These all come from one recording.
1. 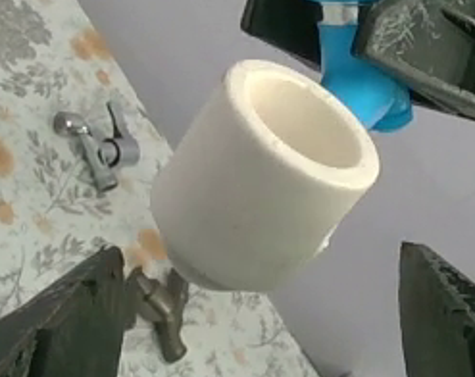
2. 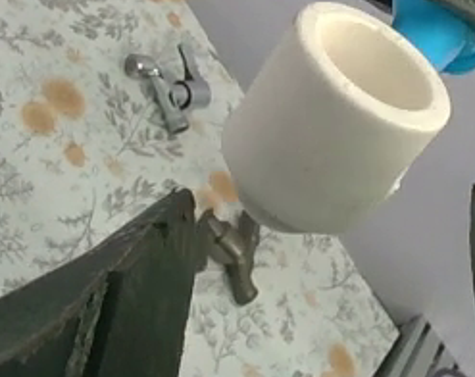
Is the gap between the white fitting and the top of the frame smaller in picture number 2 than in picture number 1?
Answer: Yes
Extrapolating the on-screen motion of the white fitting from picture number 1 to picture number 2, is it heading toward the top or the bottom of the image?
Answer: The top
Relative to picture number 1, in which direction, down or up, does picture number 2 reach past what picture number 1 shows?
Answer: Down
